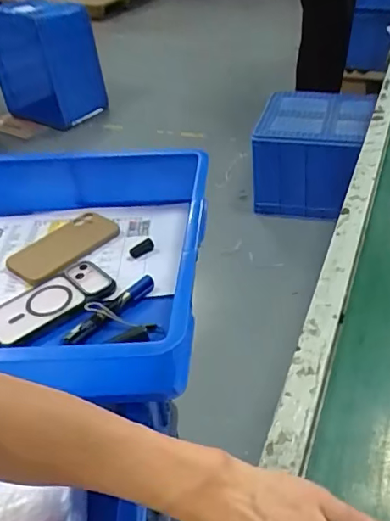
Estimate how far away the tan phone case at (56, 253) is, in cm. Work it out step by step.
Edges: (15, 275), (111, 220)
Actual span ≈ 16.1 cm
Span in the image = √((111 − 15)² + (275 − 220)²) = 111 px
Focal length ≈ 500 px
Distance = focal length × actual span ÷ span in the image = 500 × 16.1 ÷ 111 = 72.5 cm
